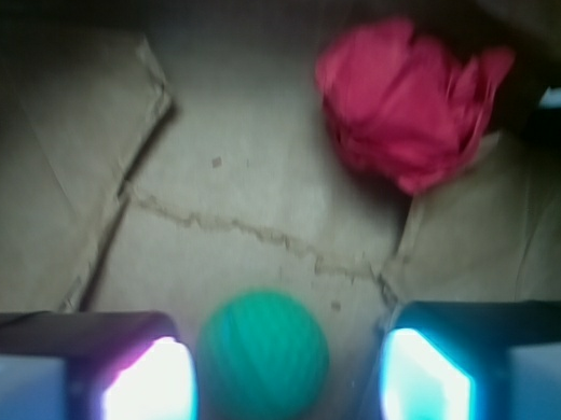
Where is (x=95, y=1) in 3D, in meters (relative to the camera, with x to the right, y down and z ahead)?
(-0.074, -0.084, 0.133)

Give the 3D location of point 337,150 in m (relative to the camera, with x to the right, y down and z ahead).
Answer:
(0.022, -0.024, 0.142)

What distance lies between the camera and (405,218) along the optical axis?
0.455 ft

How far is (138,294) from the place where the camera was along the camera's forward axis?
0.405 ft

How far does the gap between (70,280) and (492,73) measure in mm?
147

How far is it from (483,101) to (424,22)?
42 millimetres

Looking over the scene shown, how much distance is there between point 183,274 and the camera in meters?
0.127

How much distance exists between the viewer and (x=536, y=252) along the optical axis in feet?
0.430

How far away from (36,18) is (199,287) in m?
0.130

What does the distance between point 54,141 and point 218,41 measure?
7.5 centimetres

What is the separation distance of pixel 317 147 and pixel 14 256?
12.0 cm

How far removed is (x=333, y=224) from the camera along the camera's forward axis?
13.7 cm

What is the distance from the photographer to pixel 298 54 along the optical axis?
143 mm

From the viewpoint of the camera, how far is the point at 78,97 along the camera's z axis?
0.429 ft

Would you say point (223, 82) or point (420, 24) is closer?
point (420, 24)

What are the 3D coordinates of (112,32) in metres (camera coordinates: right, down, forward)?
(-0.067, -0.071, 0.136)

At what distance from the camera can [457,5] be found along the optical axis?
0.106 m

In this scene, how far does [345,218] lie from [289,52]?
70 millimetres

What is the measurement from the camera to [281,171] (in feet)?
0.454
